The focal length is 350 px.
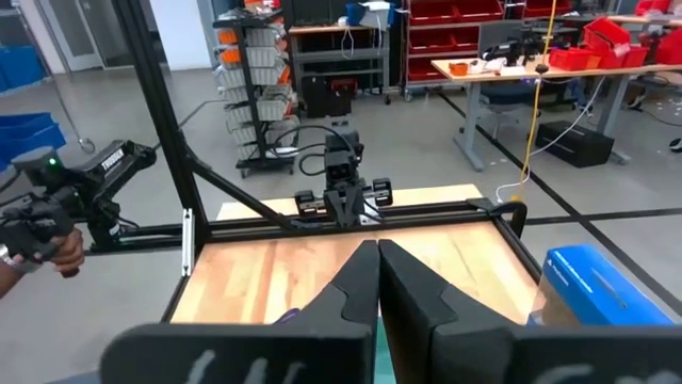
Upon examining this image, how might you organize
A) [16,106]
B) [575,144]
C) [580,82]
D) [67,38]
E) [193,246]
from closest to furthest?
[193,246] → [575,144] → [580,82] → [16,106] → [67,38]

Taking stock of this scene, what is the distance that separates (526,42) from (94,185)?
2802 mm

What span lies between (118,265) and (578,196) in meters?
3.040

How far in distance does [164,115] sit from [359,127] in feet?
10.521

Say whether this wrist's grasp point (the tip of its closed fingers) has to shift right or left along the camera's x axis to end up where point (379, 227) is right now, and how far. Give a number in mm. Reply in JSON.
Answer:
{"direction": "right", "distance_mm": 81}

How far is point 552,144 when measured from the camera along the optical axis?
2.909m

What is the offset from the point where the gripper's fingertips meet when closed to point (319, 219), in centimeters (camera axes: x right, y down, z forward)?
(-6.8, 4.4, 76.9)

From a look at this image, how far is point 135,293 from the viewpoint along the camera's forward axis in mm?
1871

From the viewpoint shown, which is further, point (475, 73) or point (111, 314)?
point (475, 73)

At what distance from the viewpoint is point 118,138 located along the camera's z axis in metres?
3.606

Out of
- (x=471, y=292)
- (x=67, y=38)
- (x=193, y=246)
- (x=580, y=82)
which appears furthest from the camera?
(x=67, y=38)

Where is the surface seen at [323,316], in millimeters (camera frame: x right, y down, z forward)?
(-3, 21, 60)

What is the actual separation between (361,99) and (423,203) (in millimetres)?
3947

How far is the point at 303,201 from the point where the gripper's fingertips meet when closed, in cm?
56.0

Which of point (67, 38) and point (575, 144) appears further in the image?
point (67, 38)

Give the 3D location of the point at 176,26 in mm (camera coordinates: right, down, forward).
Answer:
(-2603, -2644, 5400)

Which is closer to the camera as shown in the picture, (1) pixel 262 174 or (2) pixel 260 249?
(2) pixel 260 249

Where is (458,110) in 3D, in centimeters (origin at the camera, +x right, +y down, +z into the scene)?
(136.9, -98.7, 406.0)

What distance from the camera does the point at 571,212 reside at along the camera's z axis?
7.332ft

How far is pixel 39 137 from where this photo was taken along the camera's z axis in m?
3.073

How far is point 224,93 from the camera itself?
2.668m

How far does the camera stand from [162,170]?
3173 millimetres

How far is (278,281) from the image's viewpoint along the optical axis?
72.2cm

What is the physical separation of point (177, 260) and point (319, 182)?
1143mm

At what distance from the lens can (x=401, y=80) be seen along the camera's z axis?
4.487 meters

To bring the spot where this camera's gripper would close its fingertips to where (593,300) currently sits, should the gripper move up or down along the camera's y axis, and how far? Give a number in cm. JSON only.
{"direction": "down", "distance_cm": 10.8}

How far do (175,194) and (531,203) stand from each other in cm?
266.5
